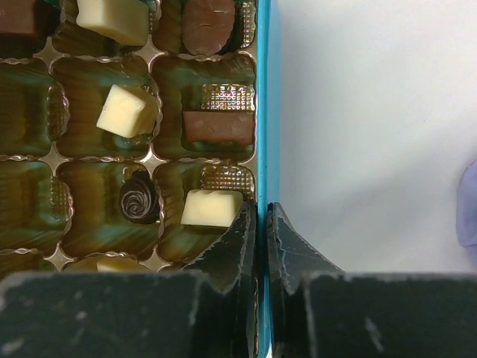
If the camera stays put, does the dark chocolate near column 139, row 205 need to go right or left to end up horizontally centred?

Right

Is the width of the dark chocolate near column 139, row 205 larger than 3 cm?

No

